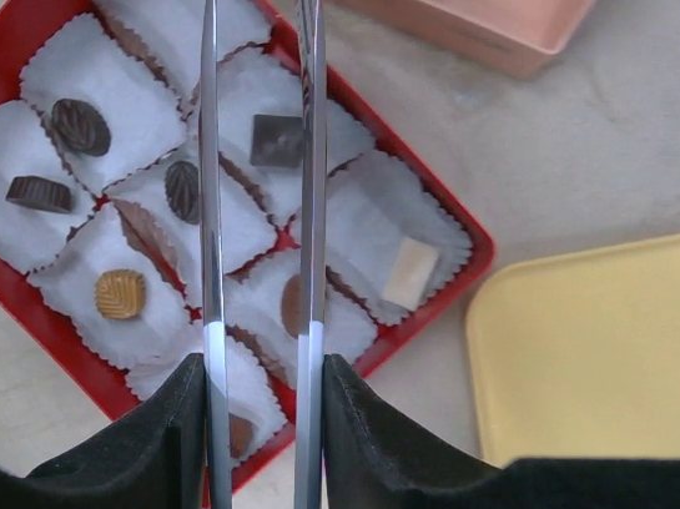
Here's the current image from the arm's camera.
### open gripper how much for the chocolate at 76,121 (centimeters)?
3.5 centimeters

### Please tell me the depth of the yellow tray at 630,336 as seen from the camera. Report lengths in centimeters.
30.0 centimeters

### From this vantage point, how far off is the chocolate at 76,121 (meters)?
0.301 meters

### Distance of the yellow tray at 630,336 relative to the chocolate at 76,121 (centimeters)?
33.2 centimeters

